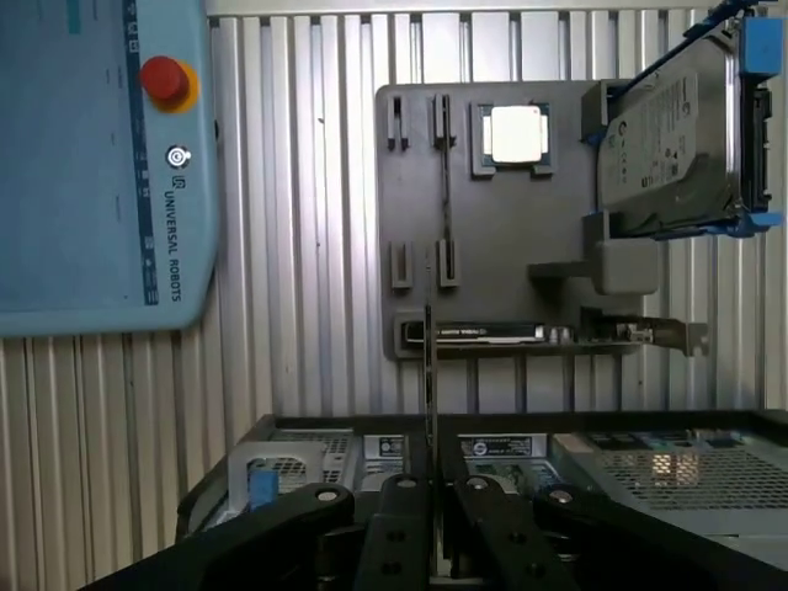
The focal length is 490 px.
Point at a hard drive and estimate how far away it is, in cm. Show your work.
Position in the image: (677, 169)
Endpoints: (683, 51), (683, 229)
Size in the image = 229 - 51 = 178 px
Actual size ~ 10.0 cm
Depth = focal length * actual size / size in the image = 490 * 10.0 / 178 = 27.5 cm
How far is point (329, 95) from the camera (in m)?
0.387
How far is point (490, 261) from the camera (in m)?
0.382
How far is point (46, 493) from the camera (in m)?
0.391
